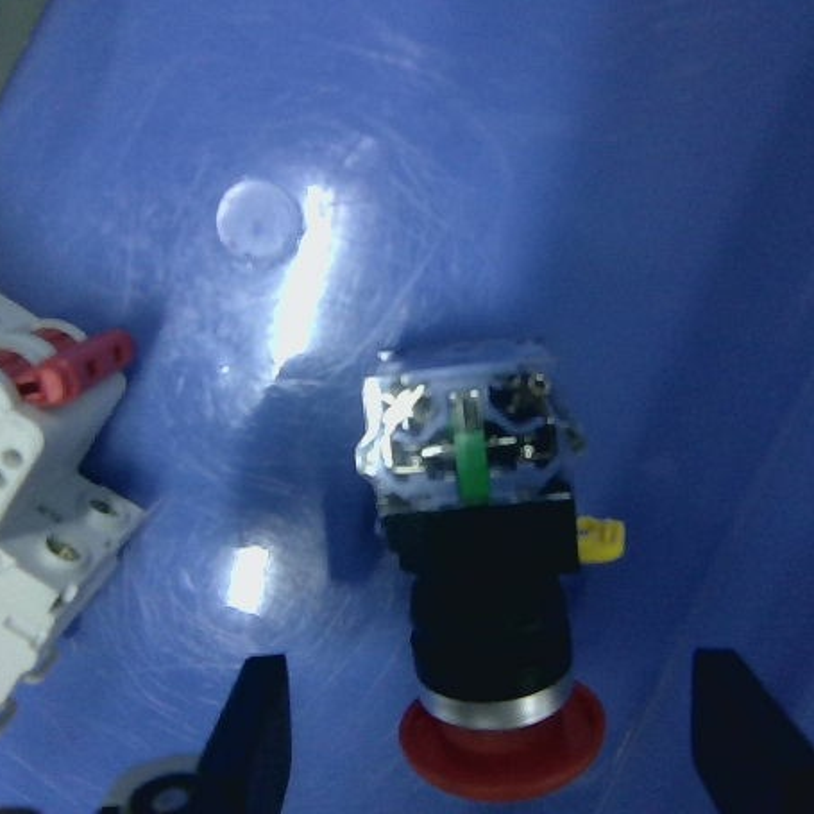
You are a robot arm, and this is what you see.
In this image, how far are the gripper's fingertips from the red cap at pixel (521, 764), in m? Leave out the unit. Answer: 0.022
